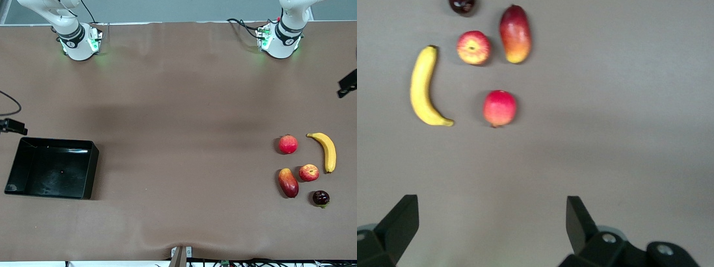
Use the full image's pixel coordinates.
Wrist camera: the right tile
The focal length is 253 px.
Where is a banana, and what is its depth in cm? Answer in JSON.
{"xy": [423, 88], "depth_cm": 58.0}
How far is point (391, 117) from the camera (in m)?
0.620
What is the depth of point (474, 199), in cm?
65.1
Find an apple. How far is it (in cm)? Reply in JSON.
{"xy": [474, 46], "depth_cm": 53.4}
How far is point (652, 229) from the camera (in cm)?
66.2
